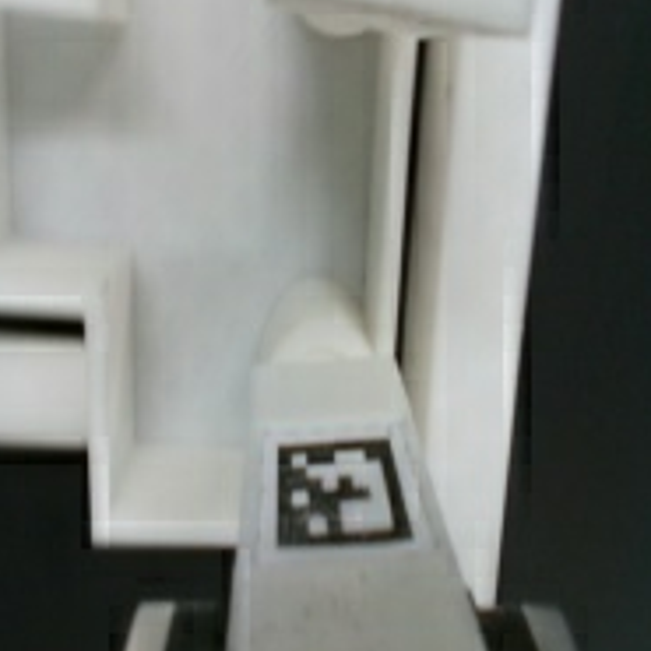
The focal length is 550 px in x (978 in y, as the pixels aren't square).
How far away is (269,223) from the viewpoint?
0.504 feet

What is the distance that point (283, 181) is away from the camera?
15.2 centimetres

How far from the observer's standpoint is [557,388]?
0.551 ft

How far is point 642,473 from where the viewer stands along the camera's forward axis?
0.175m

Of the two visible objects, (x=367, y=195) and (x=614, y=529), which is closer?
(x=367, y=195)

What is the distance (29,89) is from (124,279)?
1.41 inches

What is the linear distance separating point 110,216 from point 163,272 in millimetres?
16

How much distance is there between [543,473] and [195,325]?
108mm

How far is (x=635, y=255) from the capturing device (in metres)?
0.164

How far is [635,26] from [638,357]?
0.054m

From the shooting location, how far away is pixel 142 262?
5.98 inches

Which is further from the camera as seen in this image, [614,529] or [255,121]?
[614,529]

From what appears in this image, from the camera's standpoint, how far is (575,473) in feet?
0.568

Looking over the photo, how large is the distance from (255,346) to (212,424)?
0.71 inches

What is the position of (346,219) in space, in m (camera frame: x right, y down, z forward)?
(0.006, -0.017, 0.155)

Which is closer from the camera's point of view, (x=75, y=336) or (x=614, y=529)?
(x=75, y=336)

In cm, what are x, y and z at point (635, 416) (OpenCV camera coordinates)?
(9.4, 1.6, 17.2)

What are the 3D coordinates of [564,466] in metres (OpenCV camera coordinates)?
(0.073, 0.024, 0.172)

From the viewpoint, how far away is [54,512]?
0.527ft

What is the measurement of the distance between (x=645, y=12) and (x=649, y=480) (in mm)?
79

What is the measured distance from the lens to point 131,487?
152 mm
